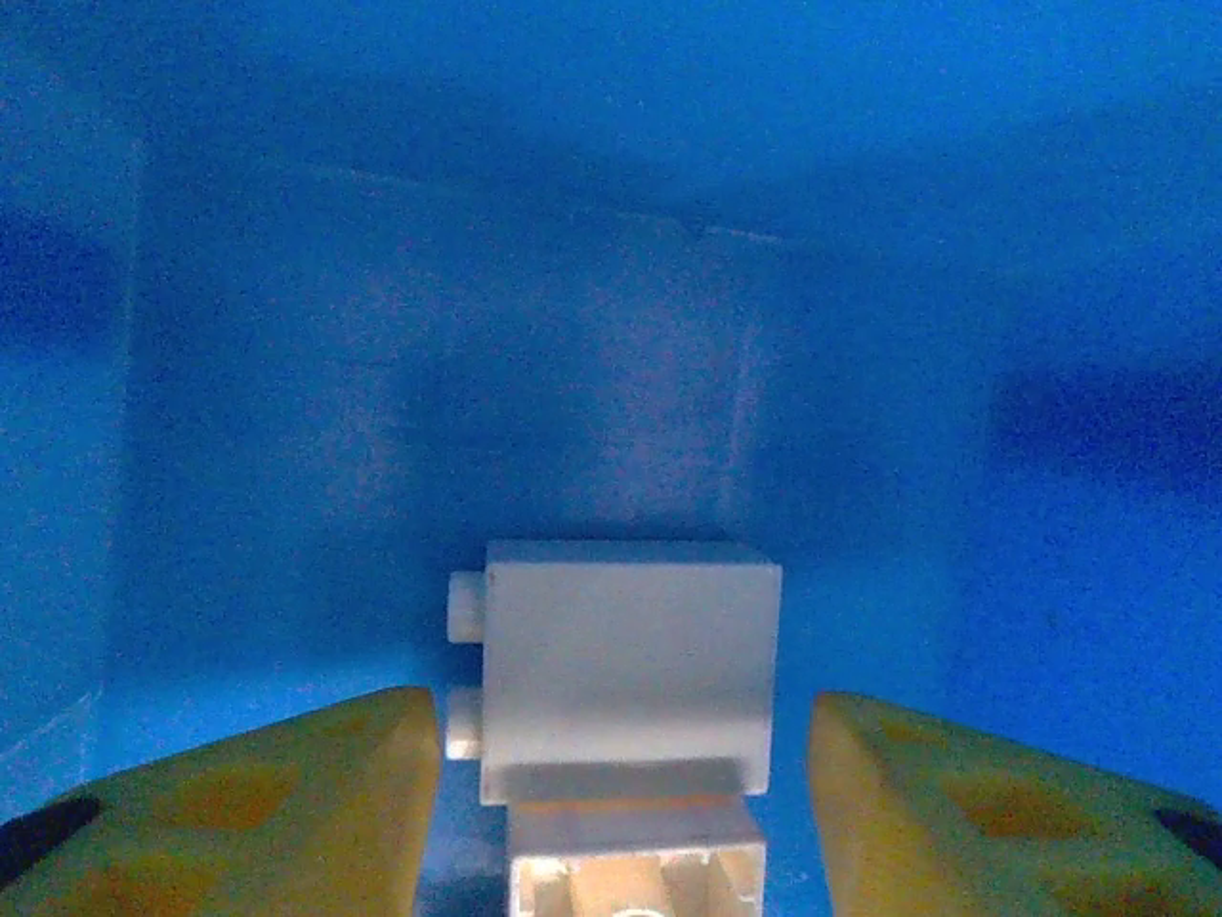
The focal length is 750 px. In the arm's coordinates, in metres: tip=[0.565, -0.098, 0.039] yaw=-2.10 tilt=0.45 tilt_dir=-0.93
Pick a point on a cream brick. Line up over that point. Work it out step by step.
Cream brick: pixel (631, 660)
Where the gripper would land: (620, 728)
Offset right in the image: about 0.002 m
Offset up in the image: about 0.009 m
Image right, in the arm's axes = (cos(yaw), sin(yaw)) = (cos(-2.10), sin(-2.10)) = (-0.505, -0.863)
Image up, in the arm's axes = (-sin(yaw), cos(yaw)) = (0.863, -0.505)
Move = offset right * image right + offset up * image up = 0.002 * (-0.505, -0.863) + 0.009 * (0.863, -0.505) = (0.007, -0.006) m
New position = tip + move = (0.565, -0.098) + (0.007, -0.006) = (0.572, -0.104) m
Distance to move = sqrt(0.007^2 + (-0.006)^2) = 0.009 m
Lined up before the move (within 0.02 m)? 0.009 < 0.02, so yes
